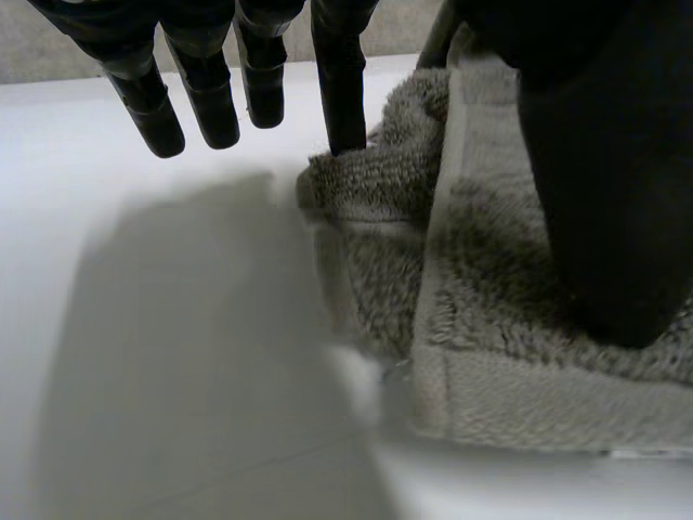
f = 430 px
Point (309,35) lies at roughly 546 mm from the camera.
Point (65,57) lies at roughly 464 mm from the camera.
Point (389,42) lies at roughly 587 mm from the camera.
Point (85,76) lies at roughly 478 mm from the camera.
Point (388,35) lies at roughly 581 mm from the camera.
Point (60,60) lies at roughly 463 mm from the camera.
